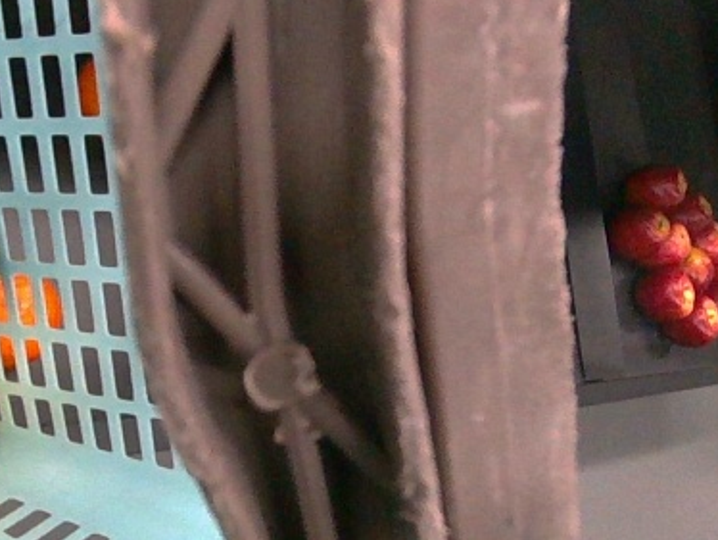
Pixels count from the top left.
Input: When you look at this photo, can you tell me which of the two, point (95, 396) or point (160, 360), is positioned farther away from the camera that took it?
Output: Point (95, 396)
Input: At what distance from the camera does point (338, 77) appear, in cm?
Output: Approximately 7.3 centimeters
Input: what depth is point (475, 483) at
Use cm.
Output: Approximately 7.4 centimeters
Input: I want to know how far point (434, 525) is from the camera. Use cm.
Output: Approximately 7.1 centimeters
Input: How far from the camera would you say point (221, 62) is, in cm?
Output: Approximately 7.4 centimeters
